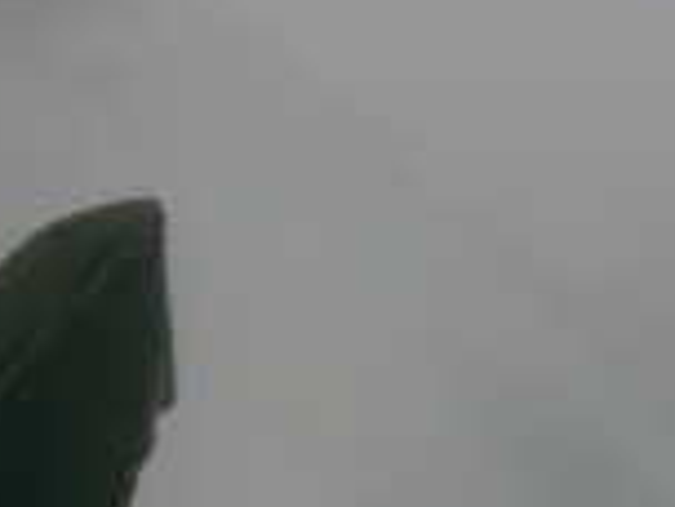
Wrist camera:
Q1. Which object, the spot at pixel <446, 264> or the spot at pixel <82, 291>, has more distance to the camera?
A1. spot at pixel <446, 264>

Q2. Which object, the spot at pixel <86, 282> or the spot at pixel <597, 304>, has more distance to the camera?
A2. spot at pixel <597, 304>

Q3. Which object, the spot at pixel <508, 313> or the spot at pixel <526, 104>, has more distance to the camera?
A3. spot at pixel <526, 104>

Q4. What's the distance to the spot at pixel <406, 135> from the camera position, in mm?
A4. 272

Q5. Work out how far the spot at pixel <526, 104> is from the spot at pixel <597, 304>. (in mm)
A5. 71

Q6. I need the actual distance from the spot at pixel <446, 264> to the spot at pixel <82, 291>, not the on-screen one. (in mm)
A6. 167

